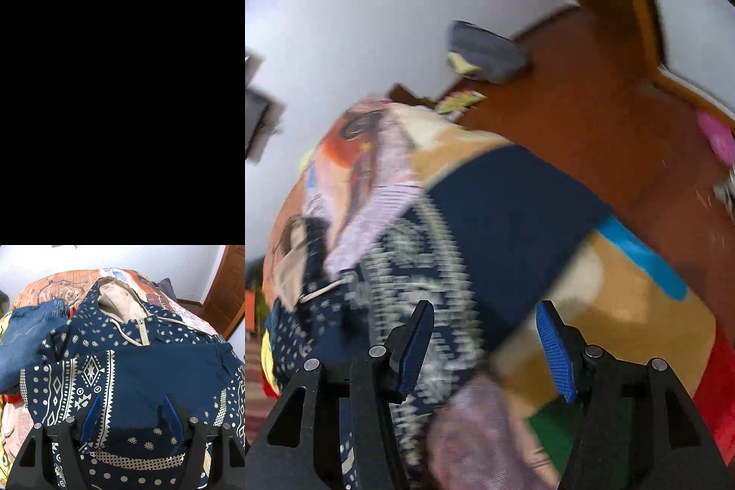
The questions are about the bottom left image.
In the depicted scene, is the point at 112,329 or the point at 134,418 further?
the point at 112,329

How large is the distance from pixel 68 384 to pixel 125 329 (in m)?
0.146

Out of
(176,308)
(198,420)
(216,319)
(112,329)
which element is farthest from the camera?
(216,319)

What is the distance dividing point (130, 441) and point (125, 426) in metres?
0.020

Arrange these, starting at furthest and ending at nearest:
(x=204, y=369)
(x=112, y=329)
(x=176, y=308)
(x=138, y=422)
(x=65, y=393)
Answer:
(x=176, y=308) > (x=112, y=329) > (x=204, y=369) > (x=65, y=393) > (x=138, y=422)

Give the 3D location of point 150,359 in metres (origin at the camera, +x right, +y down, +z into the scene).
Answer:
(0.047, -0.013, 0.195)

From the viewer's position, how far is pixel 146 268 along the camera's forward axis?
103.2 cm

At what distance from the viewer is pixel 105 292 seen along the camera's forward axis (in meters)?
0.246

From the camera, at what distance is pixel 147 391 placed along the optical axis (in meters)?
0.163

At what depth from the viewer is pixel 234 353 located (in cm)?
24.0

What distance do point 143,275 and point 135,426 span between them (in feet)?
2.690

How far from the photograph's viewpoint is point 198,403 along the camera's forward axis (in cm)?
14.8

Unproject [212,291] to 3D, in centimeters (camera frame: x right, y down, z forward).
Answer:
(144.0, -125.5, 120.2)

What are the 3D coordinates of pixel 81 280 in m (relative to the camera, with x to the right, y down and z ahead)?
(-0.218, -0.434, 0.449)

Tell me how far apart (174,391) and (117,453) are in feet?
0.387

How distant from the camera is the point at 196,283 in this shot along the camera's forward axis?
1.240 m

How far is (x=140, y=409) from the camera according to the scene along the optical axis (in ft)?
0.480

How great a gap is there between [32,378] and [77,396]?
0.254 feet

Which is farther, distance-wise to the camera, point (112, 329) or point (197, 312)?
point (197, 312)

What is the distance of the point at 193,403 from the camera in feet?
0.483

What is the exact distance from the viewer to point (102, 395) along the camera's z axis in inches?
6.38

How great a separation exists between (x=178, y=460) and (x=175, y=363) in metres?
0.156

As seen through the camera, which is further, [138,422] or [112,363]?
[112,363]
